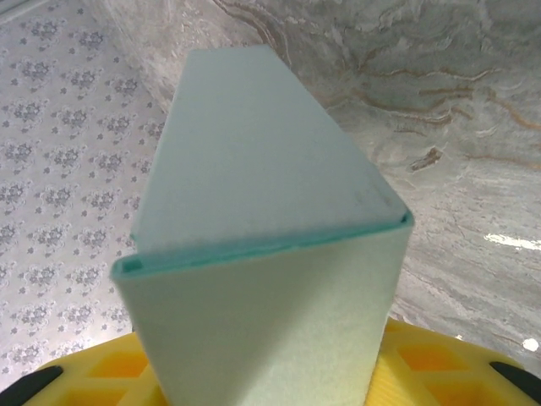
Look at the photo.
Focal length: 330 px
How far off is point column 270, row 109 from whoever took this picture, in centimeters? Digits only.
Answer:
8.0
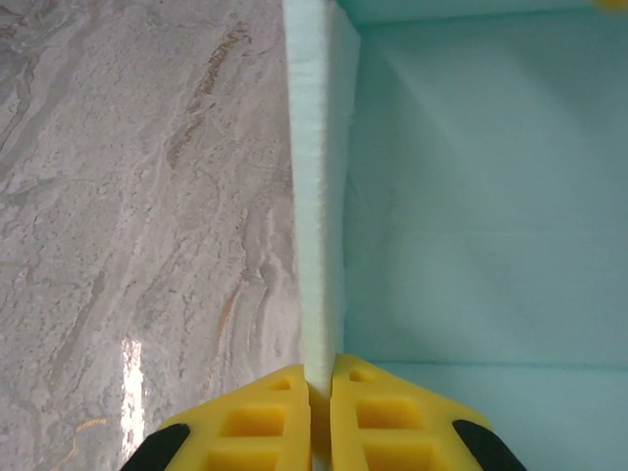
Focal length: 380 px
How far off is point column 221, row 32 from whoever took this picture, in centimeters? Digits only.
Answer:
24.5
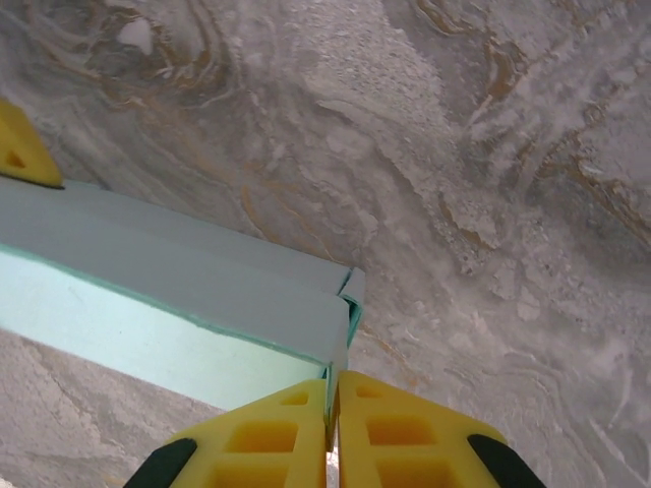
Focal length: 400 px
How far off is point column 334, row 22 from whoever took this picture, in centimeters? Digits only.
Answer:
21.2
